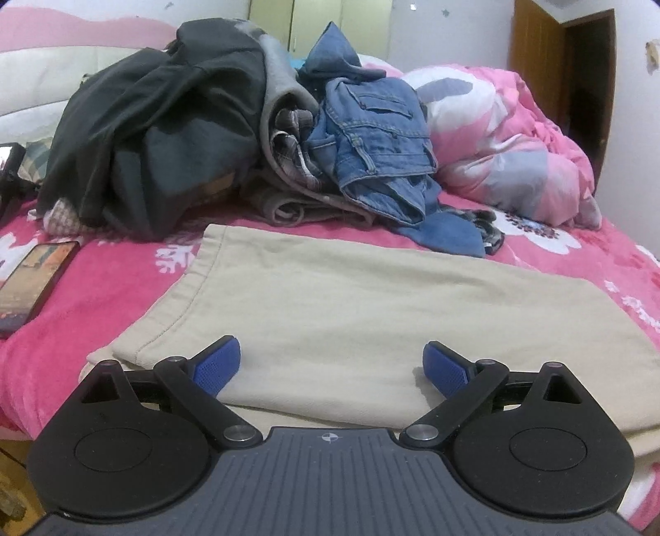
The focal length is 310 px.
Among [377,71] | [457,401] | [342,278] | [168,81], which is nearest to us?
[457,401]

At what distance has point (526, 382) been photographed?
0.08m

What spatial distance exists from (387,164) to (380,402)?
33.7 centimetres

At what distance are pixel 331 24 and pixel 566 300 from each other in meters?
0.56

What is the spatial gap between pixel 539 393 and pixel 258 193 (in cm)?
40.8

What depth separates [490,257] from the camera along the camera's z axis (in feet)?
1.24

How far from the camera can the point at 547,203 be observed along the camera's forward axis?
520mm

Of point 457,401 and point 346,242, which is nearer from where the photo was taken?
point 457,401

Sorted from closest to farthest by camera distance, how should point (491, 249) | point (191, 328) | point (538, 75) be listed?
point (191, 328), point (491, 249), point (538, 75)

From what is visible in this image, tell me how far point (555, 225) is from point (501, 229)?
207 millimetres

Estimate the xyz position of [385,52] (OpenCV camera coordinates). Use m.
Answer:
(0.396, -1.583, 1.812)

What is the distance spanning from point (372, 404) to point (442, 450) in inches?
3.24

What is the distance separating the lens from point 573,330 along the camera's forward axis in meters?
0.20

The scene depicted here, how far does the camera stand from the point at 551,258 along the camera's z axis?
0.40 metres

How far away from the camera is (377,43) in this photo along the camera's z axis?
5.816 ft

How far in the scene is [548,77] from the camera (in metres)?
1.77

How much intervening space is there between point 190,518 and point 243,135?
1.155ft

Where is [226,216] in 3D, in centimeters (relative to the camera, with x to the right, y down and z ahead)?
(-13.6, -7.1, 38.4)

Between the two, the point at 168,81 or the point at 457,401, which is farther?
the point at 168,81

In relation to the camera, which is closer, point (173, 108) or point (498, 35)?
point (173, 108)

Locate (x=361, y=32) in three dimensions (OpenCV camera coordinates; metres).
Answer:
(0.218, -1.713, 1.730)

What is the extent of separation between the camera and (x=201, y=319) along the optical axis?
0.17 m

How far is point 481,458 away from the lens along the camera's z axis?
0.159ft
